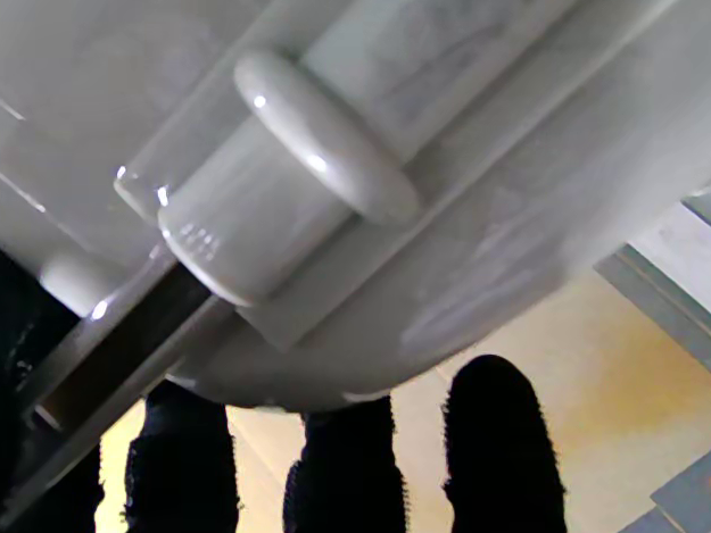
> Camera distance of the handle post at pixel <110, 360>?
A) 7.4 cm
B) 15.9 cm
A
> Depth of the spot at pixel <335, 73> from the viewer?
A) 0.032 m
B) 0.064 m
B
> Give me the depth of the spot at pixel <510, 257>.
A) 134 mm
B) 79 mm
B
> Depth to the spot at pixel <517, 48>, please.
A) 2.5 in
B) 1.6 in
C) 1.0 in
A
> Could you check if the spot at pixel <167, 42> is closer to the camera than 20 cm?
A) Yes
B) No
A
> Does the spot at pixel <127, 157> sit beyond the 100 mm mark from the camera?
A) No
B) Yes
A
